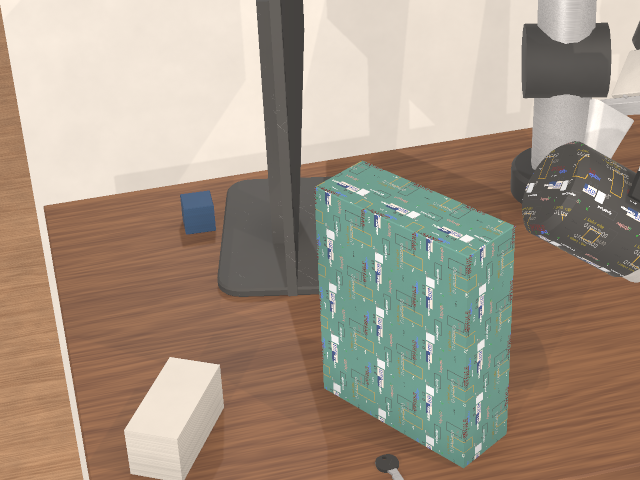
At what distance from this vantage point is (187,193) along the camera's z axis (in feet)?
4.929

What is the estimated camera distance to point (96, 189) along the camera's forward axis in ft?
5.987

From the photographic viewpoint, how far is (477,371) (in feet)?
3.690

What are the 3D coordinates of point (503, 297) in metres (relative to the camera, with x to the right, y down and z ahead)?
(0.146, 0.046, 1.113)

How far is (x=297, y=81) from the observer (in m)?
1.348

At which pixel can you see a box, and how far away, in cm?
(415, 309), 112.3 cm

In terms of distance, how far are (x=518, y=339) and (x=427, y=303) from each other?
23.3 cm

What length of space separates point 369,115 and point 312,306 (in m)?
0.553

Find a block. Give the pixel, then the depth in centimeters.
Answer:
[174, 419], 116.1 centimeters

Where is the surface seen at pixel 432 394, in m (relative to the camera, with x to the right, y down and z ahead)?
(0.093, 0.128, 1.154)

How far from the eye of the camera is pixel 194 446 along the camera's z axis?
1.183 meters

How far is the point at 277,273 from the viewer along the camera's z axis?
55.36 inches

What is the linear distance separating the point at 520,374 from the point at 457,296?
0.219 meters

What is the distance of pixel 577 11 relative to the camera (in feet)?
4.602

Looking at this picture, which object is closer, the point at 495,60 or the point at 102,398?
the point at 102,398

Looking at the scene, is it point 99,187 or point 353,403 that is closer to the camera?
point 353,403

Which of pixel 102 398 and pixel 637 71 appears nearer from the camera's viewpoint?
pixel 637 71

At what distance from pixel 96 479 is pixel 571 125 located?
62.3 cm

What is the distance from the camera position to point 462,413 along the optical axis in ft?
3.727
